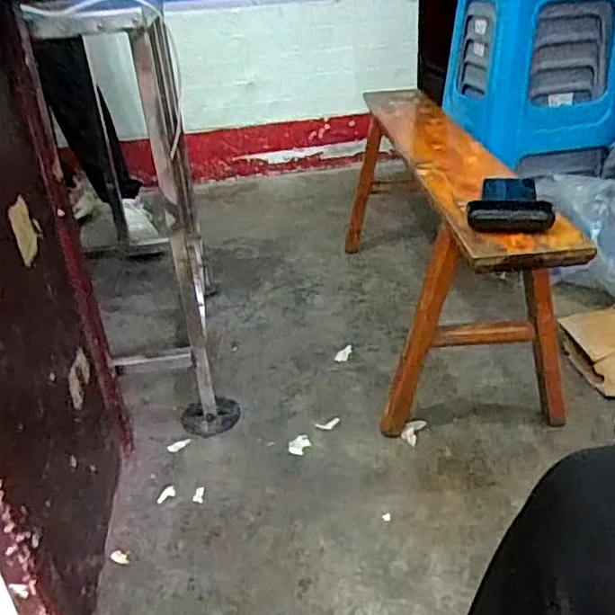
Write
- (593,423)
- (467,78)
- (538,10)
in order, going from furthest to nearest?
(467,78) > (538,10) > (593,423)

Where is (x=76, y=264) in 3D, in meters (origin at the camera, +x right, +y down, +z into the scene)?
(-0.338, -0.063, 0.917)

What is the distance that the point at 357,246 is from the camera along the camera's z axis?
1792 mm

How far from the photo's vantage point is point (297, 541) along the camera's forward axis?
90.4 centimetres

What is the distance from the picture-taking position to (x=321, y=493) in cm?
98.8

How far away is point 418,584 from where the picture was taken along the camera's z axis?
832mm

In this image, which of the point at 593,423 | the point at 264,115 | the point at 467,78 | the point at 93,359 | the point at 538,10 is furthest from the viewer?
the point at 264,115

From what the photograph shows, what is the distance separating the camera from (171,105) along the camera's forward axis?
1027 mm

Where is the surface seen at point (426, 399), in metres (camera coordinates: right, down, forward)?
(0.223, 0.172, 1.169)

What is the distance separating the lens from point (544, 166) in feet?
4.77

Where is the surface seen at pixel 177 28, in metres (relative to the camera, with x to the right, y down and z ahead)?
(-0.392, -0.843, 1.890)

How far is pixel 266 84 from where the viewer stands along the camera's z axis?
2.21m

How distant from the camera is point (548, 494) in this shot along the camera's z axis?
330mm

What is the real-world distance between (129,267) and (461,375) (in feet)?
2.79

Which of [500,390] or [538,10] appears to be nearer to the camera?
[500,390]

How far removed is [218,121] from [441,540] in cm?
192.4

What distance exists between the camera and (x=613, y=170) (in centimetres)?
140.6

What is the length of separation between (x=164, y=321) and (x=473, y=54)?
3.275 ft

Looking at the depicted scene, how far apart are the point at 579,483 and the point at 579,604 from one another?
58 millimetres

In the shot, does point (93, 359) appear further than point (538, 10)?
No

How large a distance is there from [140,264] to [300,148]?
3.332 ft

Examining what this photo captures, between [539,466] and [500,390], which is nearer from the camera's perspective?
[539,466]

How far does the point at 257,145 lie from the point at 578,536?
7.054 feet
